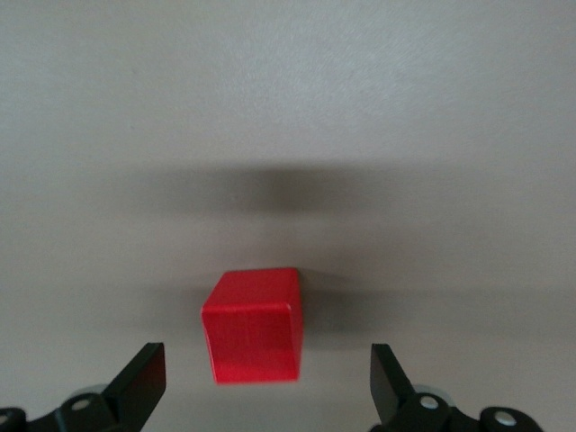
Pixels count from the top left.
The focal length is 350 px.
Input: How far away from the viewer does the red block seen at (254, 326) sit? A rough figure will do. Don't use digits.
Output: Eighteen centimetres.
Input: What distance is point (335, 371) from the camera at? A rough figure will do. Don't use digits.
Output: Twenty-four centimetres.
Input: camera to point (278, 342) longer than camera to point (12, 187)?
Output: No.
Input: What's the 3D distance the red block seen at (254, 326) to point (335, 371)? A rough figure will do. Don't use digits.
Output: Nine centimetres.
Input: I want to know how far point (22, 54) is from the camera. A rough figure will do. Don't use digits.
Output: Twenty centimetres.
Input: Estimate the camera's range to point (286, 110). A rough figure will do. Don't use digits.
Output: Twenty centimetres.
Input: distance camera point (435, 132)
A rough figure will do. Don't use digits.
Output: Twenty centimetres.
